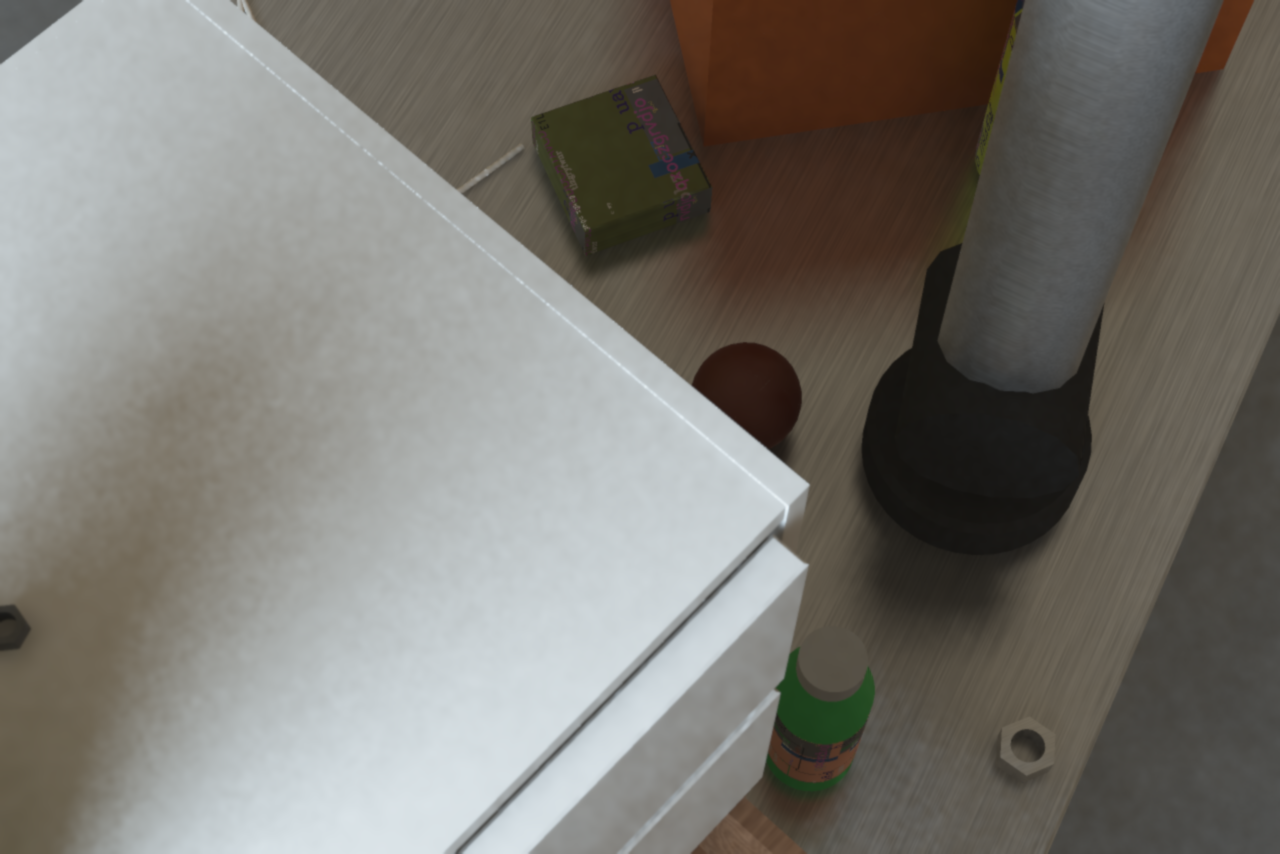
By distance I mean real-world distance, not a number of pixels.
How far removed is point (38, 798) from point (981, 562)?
0.66 metres

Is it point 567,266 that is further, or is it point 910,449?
point 567,266

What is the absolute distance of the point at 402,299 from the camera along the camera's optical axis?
1.797 feet

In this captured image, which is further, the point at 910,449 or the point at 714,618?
the point at 910,449

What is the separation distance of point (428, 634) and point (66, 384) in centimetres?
11.5

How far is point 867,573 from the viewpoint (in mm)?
1067

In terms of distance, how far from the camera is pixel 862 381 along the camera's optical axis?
43.85 inches

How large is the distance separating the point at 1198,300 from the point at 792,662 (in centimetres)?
35.0

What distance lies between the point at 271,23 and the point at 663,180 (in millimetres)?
254

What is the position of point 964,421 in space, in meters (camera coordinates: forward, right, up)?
(0.960, 0.147, 0.002)

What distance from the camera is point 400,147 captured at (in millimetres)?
567

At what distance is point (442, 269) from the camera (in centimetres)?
55.2

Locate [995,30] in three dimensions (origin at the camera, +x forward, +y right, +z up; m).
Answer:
(1.124, 0.188, 0.210)

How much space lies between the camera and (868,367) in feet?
3.67

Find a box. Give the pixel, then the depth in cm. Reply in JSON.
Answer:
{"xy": [621, 164], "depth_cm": 113.8}

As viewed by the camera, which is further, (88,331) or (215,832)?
(88,331)

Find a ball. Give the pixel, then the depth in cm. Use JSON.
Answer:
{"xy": [752, 389], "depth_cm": 104.9}

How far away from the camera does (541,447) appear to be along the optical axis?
53.0 cm

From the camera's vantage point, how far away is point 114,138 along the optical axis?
0.57m
